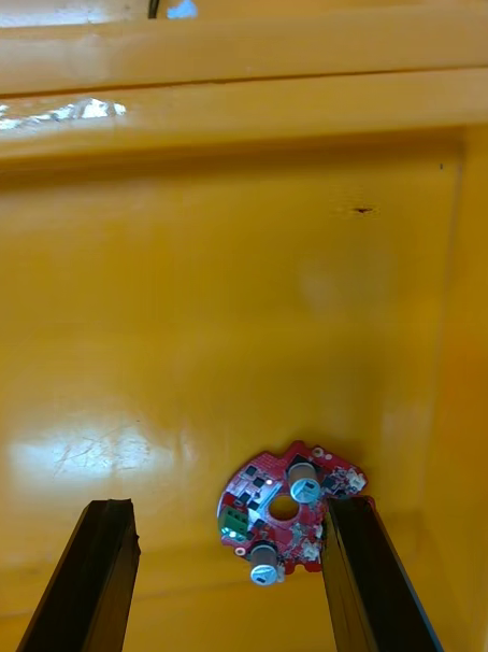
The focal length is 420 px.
1. distance camera the spot at pixel (447, 222)
205 mm
2. distance camera the circuit board at (287, 511)
259 mm
3. distance camera the spot at pixel (18, 385)
210 mm
4. distance camera the spot at pixel (361, 414)
243 mm
